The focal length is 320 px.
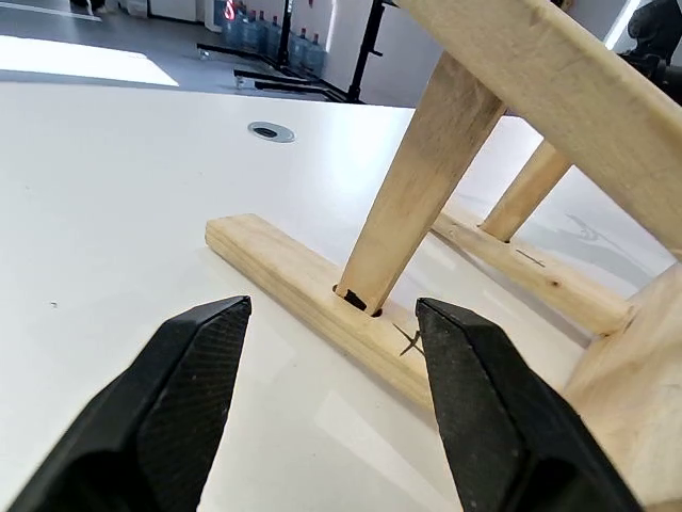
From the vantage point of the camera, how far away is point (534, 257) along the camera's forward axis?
11.00 inches

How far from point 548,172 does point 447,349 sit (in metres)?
0.26

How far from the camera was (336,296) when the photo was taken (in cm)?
18.5

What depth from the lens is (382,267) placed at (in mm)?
165

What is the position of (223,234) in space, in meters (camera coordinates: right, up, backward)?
(-0.075, 0.029, -0.207)

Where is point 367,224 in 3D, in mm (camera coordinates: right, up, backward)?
(13, 28, -162)

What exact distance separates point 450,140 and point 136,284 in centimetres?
17.8

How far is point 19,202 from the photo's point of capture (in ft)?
0.68

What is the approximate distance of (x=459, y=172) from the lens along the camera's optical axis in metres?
0.13

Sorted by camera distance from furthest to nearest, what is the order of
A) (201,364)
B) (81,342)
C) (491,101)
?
1. (81,342)
2. (491,101)
3. (201,364)

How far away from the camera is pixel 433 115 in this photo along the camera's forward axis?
0.414ft

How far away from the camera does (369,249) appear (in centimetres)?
16.5

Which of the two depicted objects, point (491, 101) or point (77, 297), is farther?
point (77, 297)

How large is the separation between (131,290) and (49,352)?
47mm

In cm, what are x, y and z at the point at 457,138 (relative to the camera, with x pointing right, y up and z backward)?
(4.5, 5.4, -12.5)

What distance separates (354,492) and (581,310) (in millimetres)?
223

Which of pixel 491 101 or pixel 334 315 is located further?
pixel 334 315

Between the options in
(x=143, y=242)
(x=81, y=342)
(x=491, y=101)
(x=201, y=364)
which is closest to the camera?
(x=201, y=364)

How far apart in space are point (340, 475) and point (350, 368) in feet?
0.17

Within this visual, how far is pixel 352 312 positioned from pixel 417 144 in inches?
3.53

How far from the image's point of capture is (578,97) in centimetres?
9.0

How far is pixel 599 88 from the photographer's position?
87mm

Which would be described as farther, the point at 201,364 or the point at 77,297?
the point at 77,297
